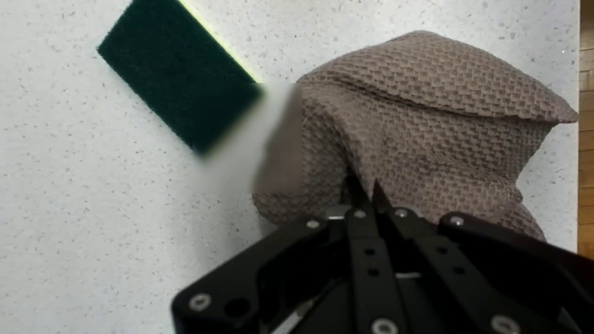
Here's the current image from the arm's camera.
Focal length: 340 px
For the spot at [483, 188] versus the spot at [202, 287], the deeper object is the spot at [483, 188].
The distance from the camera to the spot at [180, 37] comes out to 239 mm.
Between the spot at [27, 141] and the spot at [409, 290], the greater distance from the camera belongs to the spot at [27, 141].
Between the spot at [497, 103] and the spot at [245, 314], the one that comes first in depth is the spot at [245, 314].
